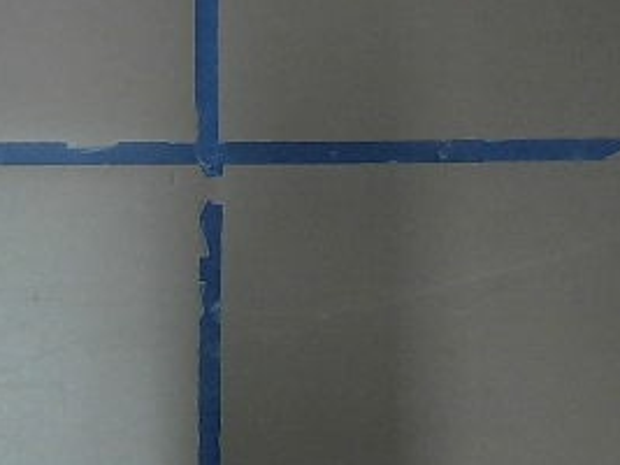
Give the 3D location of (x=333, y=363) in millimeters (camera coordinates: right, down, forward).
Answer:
(10, 60, 498)

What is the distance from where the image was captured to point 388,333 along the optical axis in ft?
1.641

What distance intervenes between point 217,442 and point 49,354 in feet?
0.286

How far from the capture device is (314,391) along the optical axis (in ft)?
1.633

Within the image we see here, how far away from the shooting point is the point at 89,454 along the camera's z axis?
0.485 m

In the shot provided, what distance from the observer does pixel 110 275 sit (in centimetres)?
47.7

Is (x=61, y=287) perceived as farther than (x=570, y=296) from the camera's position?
No

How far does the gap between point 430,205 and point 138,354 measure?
0.148 meters

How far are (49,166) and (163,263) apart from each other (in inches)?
2.65

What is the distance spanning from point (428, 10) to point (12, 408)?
0.258 meters

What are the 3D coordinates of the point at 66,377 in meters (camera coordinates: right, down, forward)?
(-0.111, 0.066, 0.479)

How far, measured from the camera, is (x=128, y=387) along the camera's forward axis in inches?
19.06

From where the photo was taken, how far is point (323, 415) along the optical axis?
0.500 meters

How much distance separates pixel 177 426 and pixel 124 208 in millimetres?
104

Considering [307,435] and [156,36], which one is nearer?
[156,36]

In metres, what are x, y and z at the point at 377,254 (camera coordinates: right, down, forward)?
(0.030, 0.010, 0.495)

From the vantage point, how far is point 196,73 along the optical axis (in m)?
0.474

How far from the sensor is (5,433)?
47.7 cm

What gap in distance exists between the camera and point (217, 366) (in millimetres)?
490

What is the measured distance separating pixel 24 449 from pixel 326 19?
23.7 centimetres
